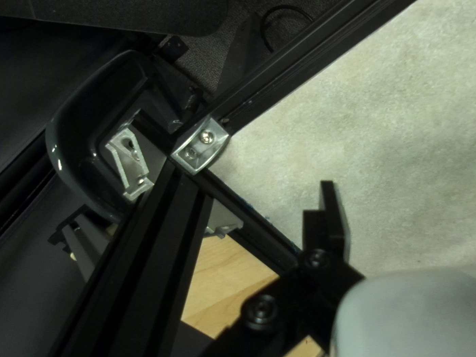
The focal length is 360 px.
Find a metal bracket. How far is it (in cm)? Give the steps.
Pixel: (200, 146)
Edge pixels: (181, 166), (219, 124)
Size in pixels = √((219 - 181)² + (166 - 124)²) = 57 px
Real size ≈ 3.5 cm
Distance = focal length × real size / size in pixels = 360 × 3.5 / 57 = 22.1 cm
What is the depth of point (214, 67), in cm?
113.1
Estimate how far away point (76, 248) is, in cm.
22.3
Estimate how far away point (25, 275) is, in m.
0.472
